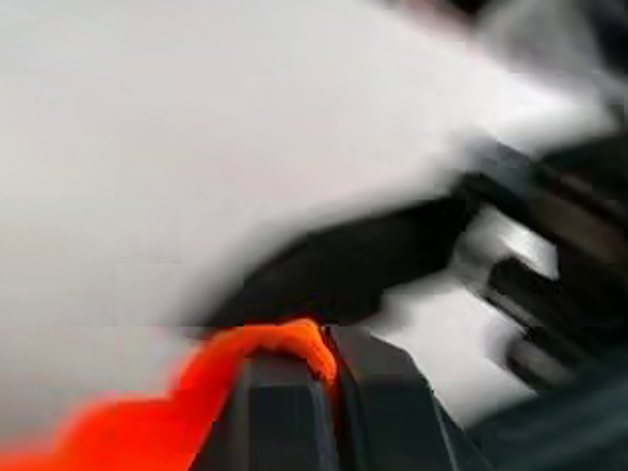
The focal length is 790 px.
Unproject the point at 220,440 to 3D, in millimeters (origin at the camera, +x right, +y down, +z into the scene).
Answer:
(-9, 19, 71)

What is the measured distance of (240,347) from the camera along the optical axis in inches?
3.85

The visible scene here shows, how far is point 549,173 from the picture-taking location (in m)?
0.160

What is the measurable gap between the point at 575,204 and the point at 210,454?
10.2cm

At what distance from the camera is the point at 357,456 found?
6.9cm

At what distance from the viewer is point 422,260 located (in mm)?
179

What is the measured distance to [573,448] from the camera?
0.112 meters

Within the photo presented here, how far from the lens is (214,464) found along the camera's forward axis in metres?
0.068

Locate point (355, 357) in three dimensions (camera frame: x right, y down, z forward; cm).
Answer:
(0.5, 1.4, 8.7)

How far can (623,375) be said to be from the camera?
0.415 ft

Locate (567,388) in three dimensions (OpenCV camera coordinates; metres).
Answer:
(0.040, 0.024, 0.125)

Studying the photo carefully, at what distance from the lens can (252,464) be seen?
65 millimetres

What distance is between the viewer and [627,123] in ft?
0.515
